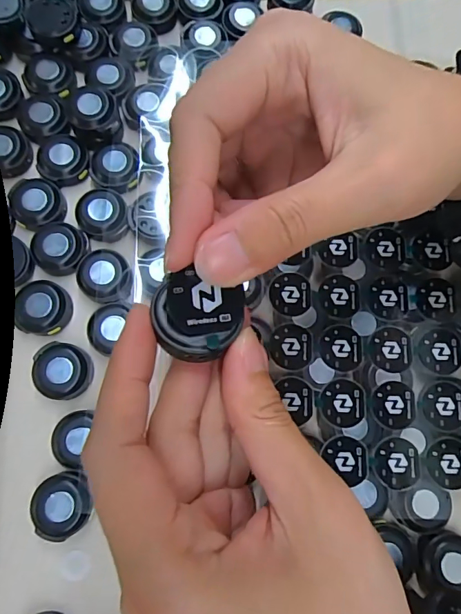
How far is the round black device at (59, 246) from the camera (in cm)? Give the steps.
Edges: (30, 248), (89, 248)
Physical span ≈ 3.4 cm
Span in pixels = 89 - 30 = 59 px
Focal length ≈ 430 px
Distance = focal length × physical span / span in pixels = 430 × 3.4 / 59 = 24.8 cm
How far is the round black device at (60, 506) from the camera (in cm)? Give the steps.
Edges: (61, 472), (60, 542)
Physical span ≈ 3.4 cm
Span in pixels = √((61 - 60)² + (542 - 472)²) = 70 px
Distance = focal length × physical span / span in pixels = 430 × 3.4 / 70 = 20.9 cm
